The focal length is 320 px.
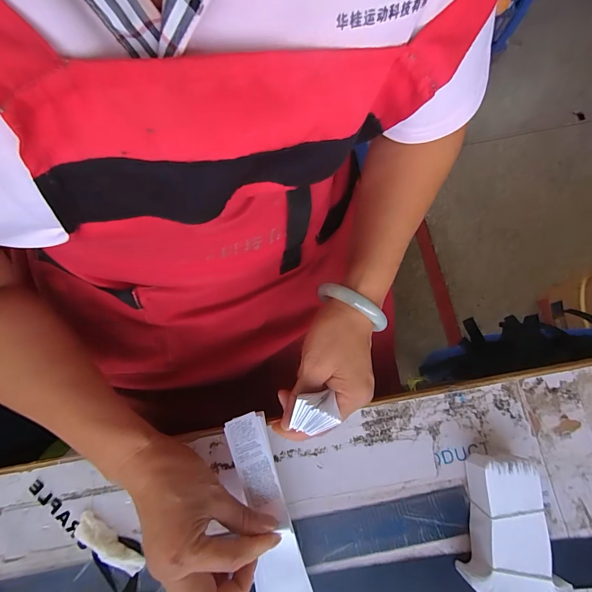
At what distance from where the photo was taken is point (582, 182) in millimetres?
1285

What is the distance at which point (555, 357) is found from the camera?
711 mm

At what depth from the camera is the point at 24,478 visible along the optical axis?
306mm

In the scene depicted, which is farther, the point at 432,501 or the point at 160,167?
the point at 432,501

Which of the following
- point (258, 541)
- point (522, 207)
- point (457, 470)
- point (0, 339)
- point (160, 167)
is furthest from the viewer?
point (522, 207)

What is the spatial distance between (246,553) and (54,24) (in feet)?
1.08

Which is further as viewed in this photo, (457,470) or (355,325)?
(457,470)

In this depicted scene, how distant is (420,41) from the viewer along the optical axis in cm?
20.6

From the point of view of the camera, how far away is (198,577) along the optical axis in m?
0.23

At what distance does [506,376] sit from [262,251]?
0.924 ft

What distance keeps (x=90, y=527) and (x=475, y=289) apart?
1198 millimetres

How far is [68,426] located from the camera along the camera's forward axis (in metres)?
0.26

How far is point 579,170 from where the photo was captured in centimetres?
130.3

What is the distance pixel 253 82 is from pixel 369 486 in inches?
13.30

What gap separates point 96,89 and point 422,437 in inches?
14.33

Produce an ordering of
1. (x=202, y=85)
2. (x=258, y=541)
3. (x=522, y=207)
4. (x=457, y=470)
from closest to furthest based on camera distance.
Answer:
(x=202, y=85) → (x=258, y=541) → (x=457, y=470) → (x=522, y=207)

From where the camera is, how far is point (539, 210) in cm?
125.2

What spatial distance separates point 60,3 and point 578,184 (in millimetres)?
1665

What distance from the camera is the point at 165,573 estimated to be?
0.21 metres

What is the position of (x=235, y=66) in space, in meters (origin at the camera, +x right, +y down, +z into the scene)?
(-0.031, -0.119, 0.174)

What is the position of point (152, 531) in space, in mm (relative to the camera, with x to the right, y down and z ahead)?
(-103, 169, 224)

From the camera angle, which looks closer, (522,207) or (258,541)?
(258,541)

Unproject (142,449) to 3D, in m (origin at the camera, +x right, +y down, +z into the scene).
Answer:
(-0.123, 0.123, 0.251)
